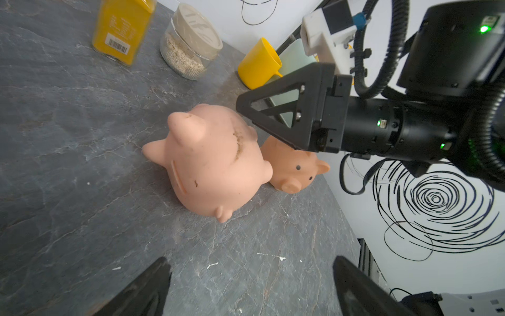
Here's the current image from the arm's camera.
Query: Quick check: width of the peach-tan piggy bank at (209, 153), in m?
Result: About 0.100 m.
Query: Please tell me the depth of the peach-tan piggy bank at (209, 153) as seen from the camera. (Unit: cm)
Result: About 15.1 cm.
